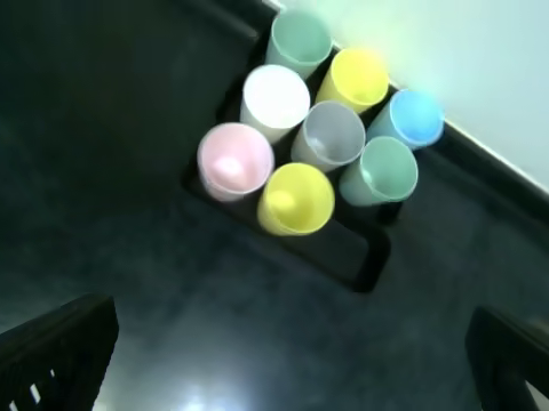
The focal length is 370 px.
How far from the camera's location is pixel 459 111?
485 mm

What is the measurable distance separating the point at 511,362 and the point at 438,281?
0.466 m

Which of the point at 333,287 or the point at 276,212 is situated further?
the point at 333,287

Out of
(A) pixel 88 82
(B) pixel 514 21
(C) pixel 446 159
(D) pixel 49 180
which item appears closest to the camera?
(B) pixel 514 21

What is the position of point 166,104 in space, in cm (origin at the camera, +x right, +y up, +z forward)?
(-13.6, 12.7, 46.6)

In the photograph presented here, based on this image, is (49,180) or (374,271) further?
(374,271)

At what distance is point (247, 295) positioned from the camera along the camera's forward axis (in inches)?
16.99

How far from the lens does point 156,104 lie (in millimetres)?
462

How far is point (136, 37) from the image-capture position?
0.478 metres

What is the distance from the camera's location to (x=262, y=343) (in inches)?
16.57

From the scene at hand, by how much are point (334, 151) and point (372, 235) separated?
0.128 m

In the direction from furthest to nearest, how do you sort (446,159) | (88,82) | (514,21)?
(446,159) > (88,82) > (514,21)

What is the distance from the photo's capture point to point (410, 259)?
502 mm

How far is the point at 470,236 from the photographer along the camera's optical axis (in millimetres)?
540

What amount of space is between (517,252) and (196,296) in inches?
18.84

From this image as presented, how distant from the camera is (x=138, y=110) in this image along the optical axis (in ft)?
1.490

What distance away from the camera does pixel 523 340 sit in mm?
78

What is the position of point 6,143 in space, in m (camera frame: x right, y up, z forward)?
(-0.294, 0.068, 0.401)

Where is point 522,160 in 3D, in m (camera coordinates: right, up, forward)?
(0.341, 0.062, 0.509)

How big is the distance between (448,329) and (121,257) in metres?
0.424

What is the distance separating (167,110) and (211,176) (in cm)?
13.0

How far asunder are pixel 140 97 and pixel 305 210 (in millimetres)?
250
